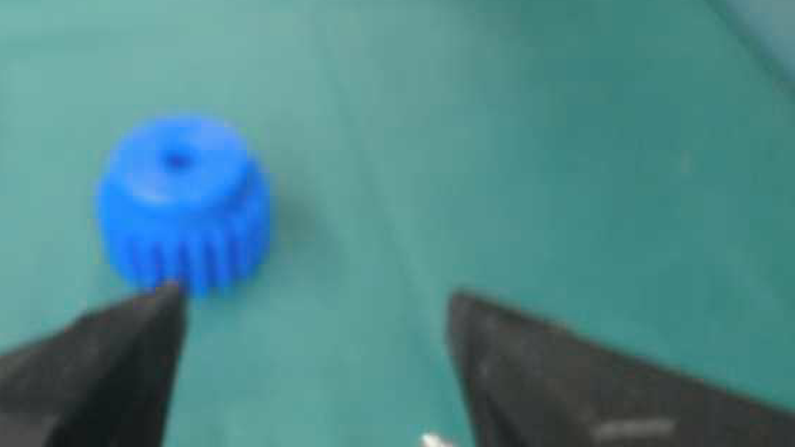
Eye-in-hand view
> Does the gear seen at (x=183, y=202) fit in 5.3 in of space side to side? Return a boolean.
true
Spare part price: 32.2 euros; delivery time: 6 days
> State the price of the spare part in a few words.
32.2 euros
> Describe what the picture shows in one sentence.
A blue, ridged, gear-like piece with a small hole in its top sits on a green surface, with two dark gripper fingers reaching in from the bottom.
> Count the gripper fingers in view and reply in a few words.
Two gripper fingers
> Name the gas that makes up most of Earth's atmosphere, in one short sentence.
Nitrogen makes up most of Earth's atmosphere.
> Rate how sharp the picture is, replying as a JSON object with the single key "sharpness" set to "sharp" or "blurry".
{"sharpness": "blurry"}
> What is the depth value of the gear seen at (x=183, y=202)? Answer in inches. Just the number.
13.0
